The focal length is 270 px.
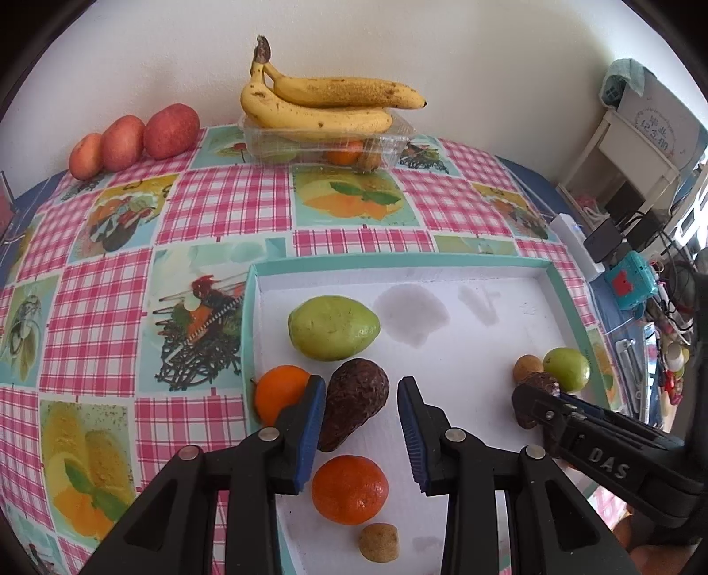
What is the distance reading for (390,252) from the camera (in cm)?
18.3

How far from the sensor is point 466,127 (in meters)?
0.373

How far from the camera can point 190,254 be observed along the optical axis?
0.179 metres

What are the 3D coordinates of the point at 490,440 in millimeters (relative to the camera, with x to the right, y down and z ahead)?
(93, 90, 160)

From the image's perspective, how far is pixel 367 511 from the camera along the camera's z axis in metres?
0.103

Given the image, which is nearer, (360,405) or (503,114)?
(360,405)

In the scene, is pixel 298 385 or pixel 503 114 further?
pixel 503 114

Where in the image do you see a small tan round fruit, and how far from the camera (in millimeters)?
[378,542], 103 millimeters

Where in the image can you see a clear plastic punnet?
[322,142]

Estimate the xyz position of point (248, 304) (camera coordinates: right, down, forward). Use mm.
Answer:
(-63, -4, 145)

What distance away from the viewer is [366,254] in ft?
0.586

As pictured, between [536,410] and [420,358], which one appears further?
[420,358]

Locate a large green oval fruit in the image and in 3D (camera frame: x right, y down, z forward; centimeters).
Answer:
(332, 326), at (-1.3, 0.8, 14.0)

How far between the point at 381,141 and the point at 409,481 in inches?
11.09

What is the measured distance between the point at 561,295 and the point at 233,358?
30.0 cm

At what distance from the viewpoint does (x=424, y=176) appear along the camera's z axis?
30.5cm

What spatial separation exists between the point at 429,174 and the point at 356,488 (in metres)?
0.344

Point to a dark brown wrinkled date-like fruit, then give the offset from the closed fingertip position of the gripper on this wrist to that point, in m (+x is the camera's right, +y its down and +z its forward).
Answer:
[354,400], offset (-0.001, 0.005, -0.014)

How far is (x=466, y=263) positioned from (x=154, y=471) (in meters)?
0.271

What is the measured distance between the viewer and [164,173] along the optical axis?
22.3 cm

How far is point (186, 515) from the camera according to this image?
40 millimetres
